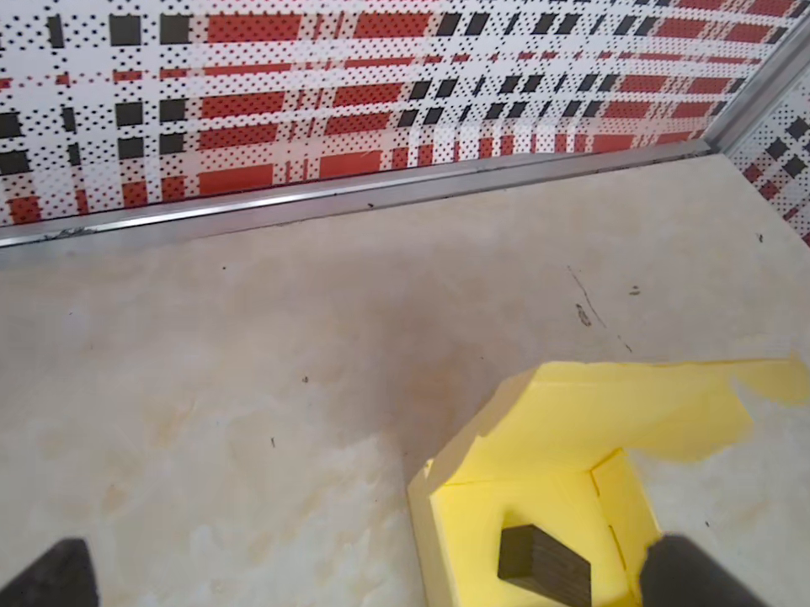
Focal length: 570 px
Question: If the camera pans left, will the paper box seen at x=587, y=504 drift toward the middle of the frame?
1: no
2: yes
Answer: 1: no

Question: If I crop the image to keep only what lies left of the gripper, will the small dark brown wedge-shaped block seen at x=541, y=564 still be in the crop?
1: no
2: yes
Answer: 1: no

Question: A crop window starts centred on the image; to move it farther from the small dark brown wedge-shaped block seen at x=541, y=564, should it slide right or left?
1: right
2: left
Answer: 2: left

